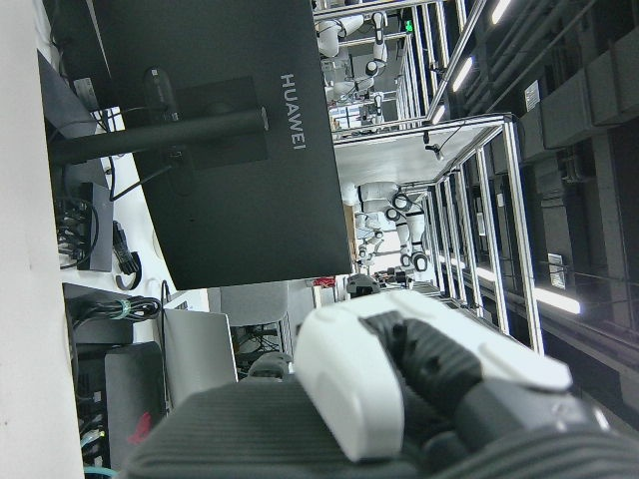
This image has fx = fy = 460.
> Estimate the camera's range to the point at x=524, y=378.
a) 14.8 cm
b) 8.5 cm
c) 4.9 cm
b
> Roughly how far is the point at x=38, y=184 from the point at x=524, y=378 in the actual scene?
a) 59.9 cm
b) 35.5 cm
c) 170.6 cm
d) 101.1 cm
a
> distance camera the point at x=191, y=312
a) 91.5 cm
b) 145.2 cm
a
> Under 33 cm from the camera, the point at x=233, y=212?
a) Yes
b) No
b
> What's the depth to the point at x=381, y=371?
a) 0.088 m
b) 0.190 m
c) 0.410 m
a
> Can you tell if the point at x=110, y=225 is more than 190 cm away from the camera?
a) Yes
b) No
b
